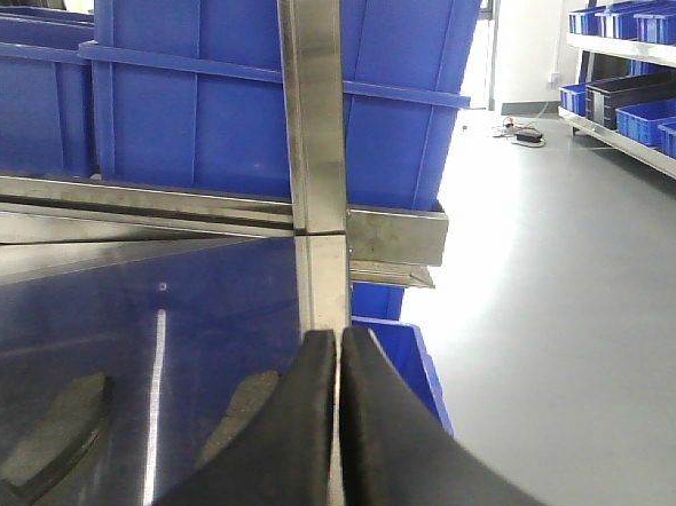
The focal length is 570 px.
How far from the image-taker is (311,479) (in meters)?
0.07

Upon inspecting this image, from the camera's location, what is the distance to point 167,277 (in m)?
0.56

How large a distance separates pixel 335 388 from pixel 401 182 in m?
0.65

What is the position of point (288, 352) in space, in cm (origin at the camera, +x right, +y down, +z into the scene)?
(-3.8, 7.5, 43.2)

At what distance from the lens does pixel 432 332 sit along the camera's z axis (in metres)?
2.09

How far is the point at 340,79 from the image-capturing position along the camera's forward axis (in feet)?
1.92

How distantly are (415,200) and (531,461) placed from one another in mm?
1070

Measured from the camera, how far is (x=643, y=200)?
3.19m

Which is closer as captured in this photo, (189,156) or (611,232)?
(189,156)

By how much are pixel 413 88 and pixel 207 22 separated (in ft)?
0.83

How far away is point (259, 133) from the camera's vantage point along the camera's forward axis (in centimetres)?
70.3

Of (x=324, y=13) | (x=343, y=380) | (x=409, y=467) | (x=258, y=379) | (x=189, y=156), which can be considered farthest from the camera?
(x=189, y=156)

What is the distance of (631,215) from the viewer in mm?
3001

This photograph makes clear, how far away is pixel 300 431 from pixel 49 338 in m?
0.44

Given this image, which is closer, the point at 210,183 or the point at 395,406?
the point at 395,406

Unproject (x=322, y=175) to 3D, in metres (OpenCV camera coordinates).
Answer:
(-0.017, -0.087, 0.628)

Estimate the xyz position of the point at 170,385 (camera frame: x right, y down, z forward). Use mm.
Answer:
(-118, 93, 401)

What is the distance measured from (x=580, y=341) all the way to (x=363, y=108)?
1615 millimetres

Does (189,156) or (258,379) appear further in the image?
(189,156)

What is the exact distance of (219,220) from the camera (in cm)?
69.8

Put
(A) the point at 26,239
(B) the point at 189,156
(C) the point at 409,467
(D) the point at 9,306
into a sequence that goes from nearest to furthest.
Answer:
(C) the point at 409,467, (D) the point at 9,306, (A) the point at 26,239, (B) the point at 189,156

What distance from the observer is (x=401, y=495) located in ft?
0.21

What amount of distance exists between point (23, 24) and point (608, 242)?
2.59 meters
